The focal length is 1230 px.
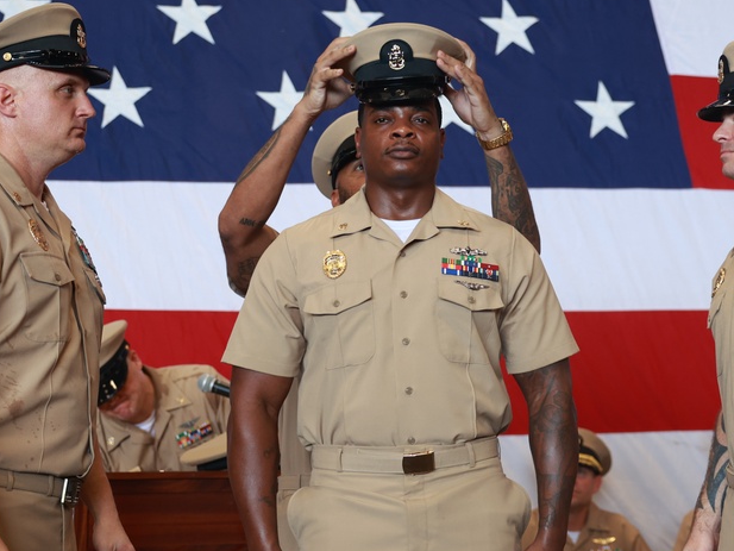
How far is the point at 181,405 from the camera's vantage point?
4.78 meters

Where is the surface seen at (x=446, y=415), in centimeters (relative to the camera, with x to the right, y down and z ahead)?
(16, 28, 246)

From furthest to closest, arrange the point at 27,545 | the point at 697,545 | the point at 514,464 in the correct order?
the point at 514,464 → the point at 697,545 → the point at 27,545

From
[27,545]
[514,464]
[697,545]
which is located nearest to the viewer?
[27,545]

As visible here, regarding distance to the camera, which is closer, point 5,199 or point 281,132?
point 5,199

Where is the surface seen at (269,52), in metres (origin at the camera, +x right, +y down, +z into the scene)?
(-0.42, -0.96, 5.37)

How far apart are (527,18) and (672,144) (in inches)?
33.9

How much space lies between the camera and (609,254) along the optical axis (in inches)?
208

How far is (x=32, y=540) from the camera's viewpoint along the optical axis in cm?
241

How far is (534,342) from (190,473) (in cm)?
113

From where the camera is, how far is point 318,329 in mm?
2574

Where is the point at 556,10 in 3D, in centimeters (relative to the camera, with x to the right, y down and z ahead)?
(85, -120, 552)

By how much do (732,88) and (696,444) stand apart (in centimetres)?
264

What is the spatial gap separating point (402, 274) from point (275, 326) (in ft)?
0.95

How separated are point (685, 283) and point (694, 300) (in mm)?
80

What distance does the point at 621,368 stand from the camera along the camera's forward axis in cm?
520

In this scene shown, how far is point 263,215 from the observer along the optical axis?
3.27m

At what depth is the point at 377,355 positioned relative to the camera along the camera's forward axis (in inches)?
98.9

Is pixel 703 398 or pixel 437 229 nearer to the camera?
pixel 437 229

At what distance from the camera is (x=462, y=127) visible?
17.4ft

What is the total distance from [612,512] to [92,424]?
2995 millimetres

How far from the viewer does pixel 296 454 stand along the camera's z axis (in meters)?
2.90
